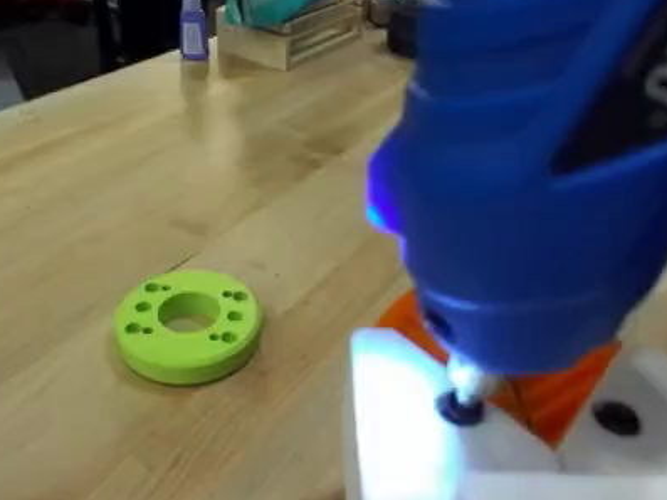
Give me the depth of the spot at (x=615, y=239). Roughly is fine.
10 cm.
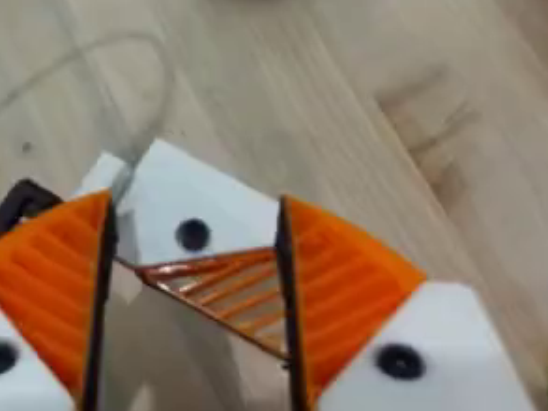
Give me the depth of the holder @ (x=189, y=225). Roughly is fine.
21 cm.
